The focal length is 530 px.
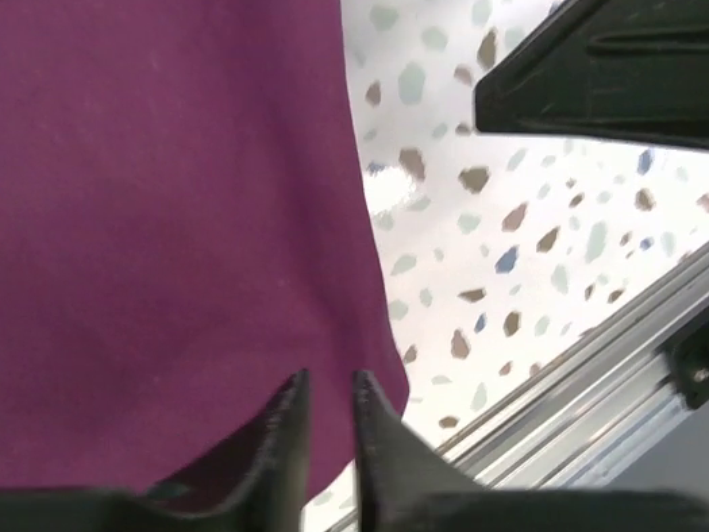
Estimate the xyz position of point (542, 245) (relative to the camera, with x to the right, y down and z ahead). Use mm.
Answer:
(118, -13, 330)

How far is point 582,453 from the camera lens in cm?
38.2

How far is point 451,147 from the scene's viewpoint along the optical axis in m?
0.294

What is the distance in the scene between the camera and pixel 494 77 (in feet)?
0.476

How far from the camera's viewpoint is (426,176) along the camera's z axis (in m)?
0.292

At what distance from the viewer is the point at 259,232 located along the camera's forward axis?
22.0 cm

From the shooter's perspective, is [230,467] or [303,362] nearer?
[230,467]

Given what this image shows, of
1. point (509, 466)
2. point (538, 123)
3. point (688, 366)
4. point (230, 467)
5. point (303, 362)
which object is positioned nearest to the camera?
point (230, 467)

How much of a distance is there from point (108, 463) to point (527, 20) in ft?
0.995

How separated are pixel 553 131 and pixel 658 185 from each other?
0.259 metres

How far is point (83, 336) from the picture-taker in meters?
0.196

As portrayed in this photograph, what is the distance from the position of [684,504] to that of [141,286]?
198 mm

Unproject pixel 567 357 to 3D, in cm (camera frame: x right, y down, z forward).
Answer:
(14.8, 6.3, 35.9)

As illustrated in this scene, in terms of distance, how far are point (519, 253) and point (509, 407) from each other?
4.16 inches

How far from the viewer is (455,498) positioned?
0.108ft

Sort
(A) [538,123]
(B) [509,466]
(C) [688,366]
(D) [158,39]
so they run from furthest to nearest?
(C) [688,366]
(B) [509,466]
(D) [158,39]
(A) [538,123]

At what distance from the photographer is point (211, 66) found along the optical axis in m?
0.195

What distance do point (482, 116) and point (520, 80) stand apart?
1.4 cm

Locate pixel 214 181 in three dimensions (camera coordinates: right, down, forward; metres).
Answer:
(-0.054, -0.032, 0.205)

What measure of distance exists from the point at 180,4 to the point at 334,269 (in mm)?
115

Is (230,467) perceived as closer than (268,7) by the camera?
Yes

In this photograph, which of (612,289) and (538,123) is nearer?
(538,123)

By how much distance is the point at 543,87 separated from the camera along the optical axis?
141 millimetres
